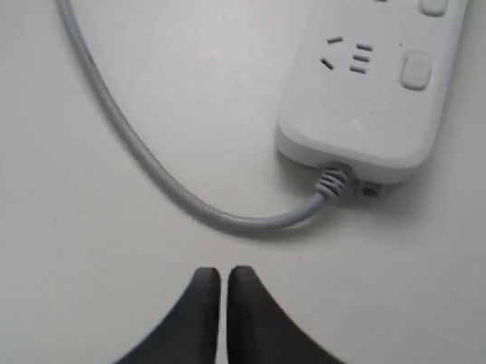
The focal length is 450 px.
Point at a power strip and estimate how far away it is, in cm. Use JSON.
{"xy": [364, 97], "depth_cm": 20.8}
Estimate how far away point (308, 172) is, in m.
0.228
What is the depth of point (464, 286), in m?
0.208
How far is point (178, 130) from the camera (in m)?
0.241
